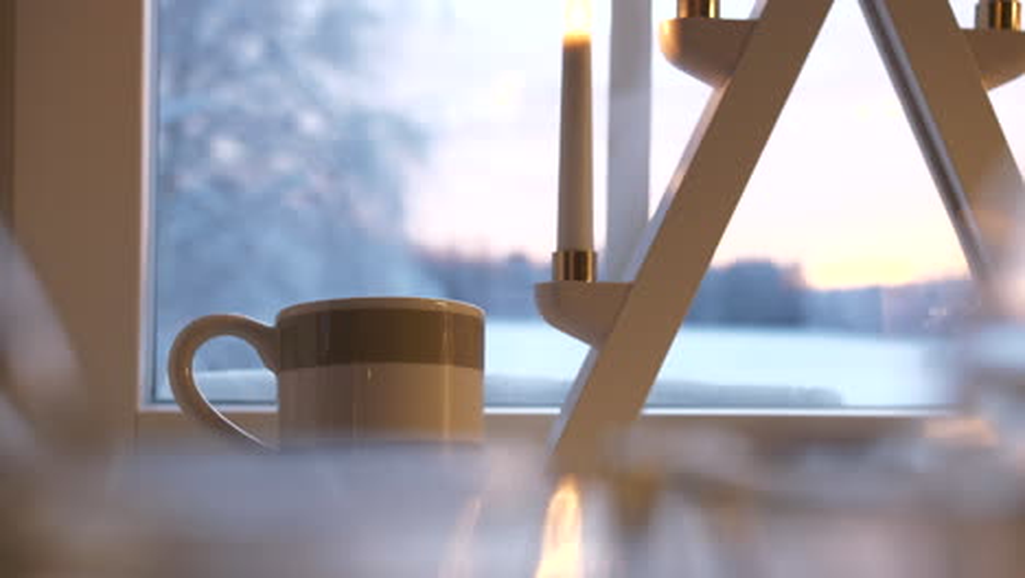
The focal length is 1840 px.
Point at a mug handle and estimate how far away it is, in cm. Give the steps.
Position in the image: (187, 377)
Edge pixels: (200, 421), (233, 316)
Apparent span = √((233 - 200)² + (421 - 316)²) = 110 px
Actual span ≈ 4.6 cm
Distance from the camera = focal length × actual span / apparent span = 1840 × 4.6 / 110 = 76.9 cm
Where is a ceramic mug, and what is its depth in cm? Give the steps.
Position in the image: (355, 368)
Edge pixels: (169, 366), (482, 371)
Apparent span = √((482 - 169)² + (371 - 366)²) = 313 px
Actual span ≈ 11.7 cm
Distance from the camera = focal length × actual span / apparent span = 1840 × 11.7 / 313 = 68.8 cm
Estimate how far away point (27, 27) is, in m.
1.094
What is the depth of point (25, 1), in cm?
110.2
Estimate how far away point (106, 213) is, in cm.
109.9
